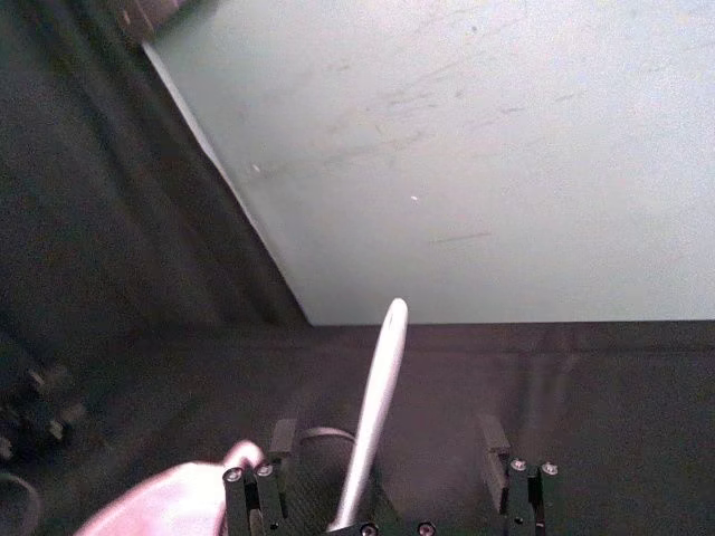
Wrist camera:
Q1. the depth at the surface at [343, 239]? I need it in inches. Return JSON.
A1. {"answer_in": 35}

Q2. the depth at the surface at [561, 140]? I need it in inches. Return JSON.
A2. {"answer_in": 24}

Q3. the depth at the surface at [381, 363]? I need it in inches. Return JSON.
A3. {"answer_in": 8}

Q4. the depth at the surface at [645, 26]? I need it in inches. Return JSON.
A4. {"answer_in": 19}

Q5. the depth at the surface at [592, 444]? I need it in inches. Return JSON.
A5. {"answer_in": 11}

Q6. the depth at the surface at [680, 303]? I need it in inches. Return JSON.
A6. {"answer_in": 25}

